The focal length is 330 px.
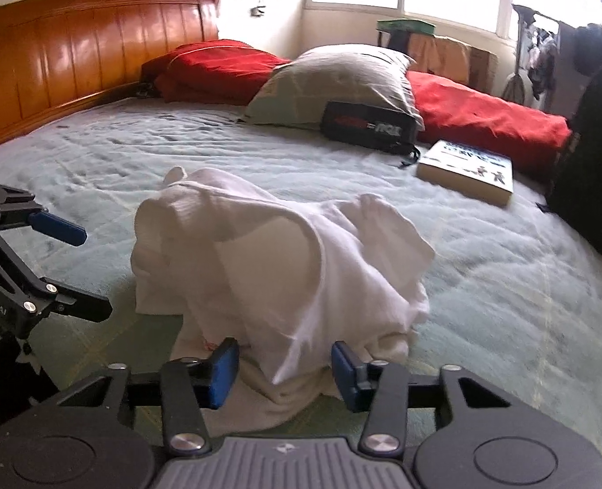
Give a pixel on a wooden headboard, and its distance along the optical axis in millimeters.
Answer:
(53, 59), 837 millimeters

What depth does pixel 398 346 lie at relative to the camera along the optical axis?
215 millimetres

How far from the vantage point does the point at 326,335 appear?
0.161 m

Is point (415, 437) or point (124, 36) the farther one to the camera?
point (124, 36)

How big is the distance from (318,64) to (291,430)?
33.87 inches

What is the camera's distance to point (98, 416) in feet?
0.179

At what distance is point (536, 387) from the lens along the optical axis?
206 millimetres

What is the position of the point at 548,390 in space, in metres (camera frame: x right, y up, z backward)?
(0.216, -0.119, -0.202)

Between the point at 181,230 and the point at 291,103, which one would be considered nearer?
the point at 181,230

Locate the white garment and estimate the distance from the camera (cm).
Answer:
(279, 267), 14.6 cm

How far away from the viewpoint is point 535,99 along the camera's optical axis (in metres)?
1.409

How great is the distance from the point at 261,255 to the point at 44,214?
210mm

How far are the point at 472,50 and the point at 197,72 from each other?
57.72 inches

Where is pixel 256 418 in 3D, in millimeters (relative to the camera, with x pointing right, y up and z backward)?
(-23, -92, -156)

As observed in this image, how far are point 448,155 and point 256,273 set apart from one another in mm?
613

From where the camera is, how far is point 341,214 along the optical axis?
213 millimetres

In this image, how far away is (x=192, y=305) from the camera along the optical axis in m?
0.161

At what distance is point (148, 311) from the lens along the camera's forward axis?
9.69 inches

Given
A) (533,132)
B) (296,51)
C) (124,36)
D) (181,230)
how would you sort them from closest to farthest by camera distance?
(181,230), (533,132), (124,36), (296,51)
